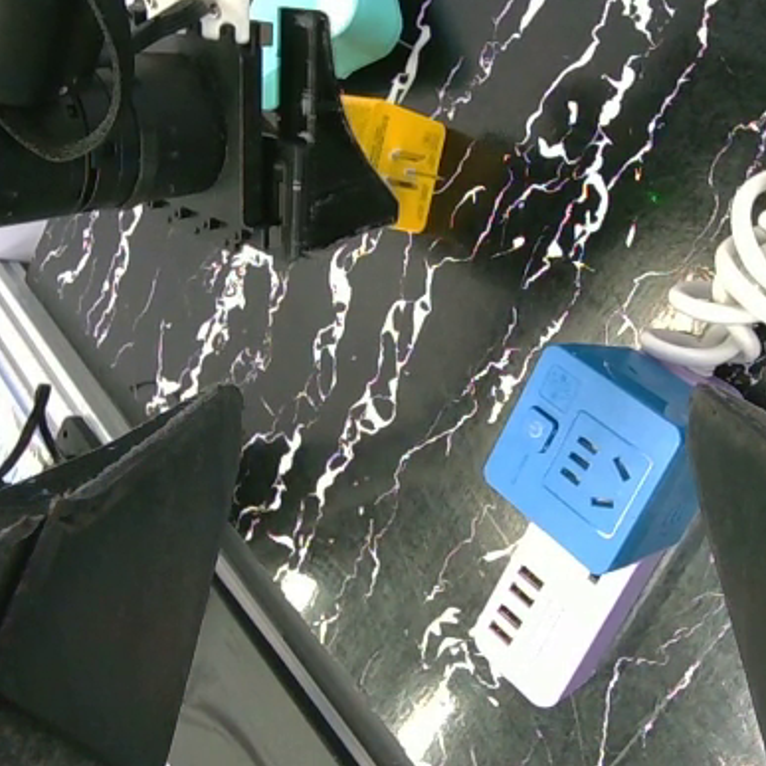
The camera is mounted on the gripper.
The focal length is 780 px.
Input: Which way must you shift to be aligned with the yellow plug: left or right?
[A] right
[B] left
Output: [B]
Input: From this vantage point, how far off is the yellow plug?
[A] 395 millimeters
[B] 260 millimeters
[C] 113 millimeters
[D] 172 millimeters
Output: [A]
